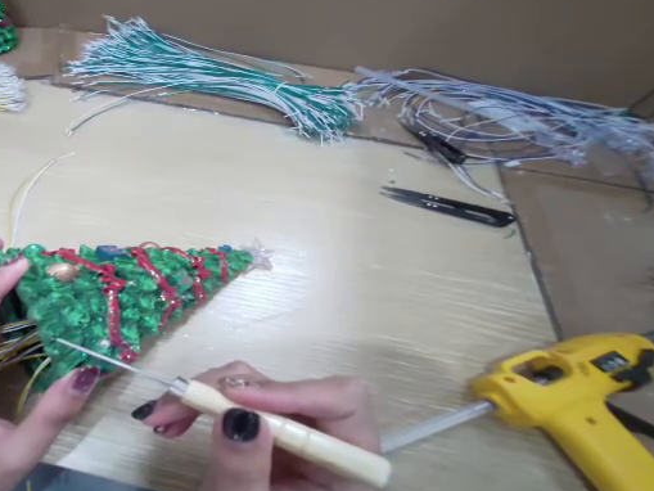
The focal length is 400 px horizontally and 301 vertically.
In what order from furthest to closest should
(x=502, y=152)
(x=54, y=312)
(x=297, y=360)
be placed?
(x=502, y=152) → (x=297, y=360) → (x=54, y=312)

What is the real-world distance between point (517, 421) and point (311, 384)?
0.590ft

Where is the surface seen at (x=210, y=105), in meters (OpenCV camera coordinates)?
(-0.118, -0.201, 0.423)

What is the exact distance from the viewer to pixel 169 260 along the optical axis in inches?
8.46

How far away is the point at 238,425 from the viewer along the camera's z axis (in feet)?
0.419

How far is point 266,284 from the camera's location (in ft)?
0.977

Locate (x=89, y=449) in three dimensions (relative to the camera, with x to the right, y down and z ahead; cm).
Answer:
(-11.6, 14.4, 18.3)

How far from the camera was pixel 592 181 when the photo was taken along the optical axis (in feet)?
1.702

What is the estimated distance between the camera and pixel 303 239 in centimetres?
34.1

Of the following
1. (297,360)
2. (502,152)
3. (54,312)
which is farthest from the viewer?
(502,152)

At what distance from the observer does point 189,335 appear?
248mm

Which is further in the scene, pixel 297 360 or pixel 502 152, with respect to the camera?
pixel 502 152

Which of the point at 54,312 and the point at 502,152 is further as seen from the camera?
the point at 502,152

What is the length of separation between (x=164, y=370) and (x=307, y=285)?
0.130 metres

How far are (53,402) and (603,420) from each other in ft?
0.917

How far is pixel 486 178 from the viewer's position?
477 millimetres

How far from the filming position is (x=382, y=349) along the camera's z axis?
29.7 centimetres

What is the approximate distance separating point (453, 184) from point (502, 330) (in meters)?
0.185

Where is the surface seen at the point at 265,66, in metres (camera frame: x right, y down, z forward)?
(-0.074, -0.297, 0.519)

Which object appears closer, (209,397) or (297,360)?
(209,397)

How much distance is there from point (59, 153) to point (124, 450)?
31.2 cm

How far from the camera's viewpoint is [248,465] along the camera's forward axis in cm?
12.8

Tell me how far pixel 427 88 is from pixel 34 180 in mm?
475
